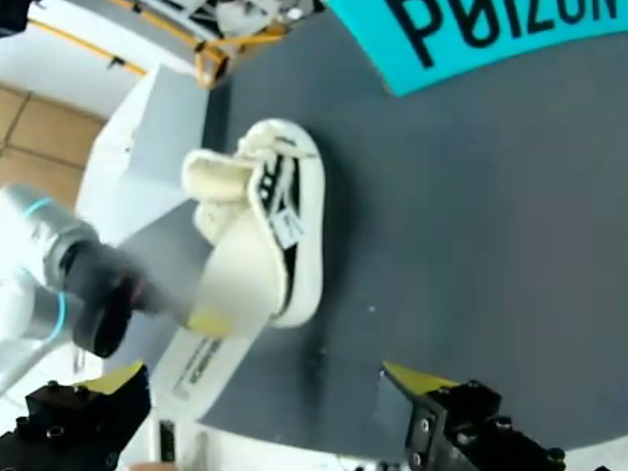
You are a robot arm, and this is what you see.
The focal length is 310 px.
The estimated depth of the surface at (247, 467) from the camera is 1082 mm.
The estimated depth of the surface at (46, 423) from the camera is 46 mm.
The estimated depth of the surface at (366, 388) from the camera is 265 mm.
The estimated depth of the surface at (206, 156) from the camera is 275 mm.
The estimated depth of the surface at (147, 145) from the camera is 460 mm.
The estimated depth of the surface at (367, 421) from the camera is 253 mm.
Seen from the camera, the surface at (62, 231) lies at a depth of 253 mm.
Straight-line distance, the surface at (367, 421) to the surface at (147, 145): 514 mm.
